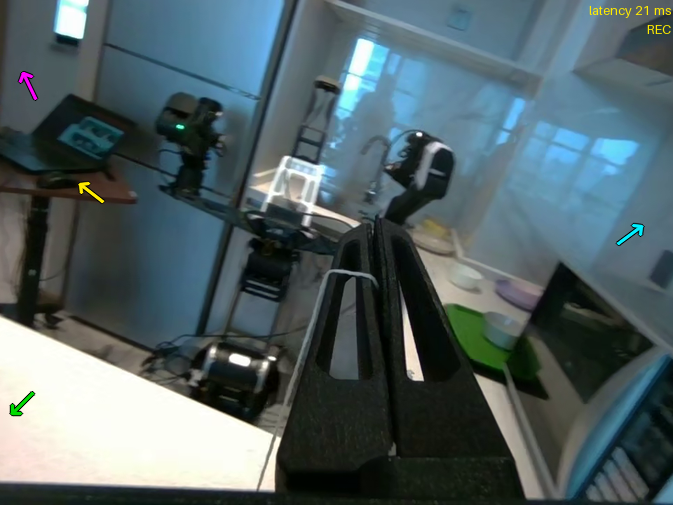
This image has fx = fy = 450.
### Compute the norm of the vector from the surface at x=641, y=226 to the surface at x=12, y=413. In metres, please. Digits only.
1.50

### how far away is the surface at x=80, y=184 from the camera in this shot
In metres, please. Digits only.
1.27

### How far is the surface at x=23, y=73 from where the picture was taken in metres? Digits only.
2.74

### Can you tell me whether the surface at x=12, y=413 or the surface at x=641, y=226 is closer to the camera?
surface at x=12, y=413

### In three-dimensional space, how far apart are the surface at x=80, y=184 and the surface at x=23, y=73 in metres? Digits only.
2.08

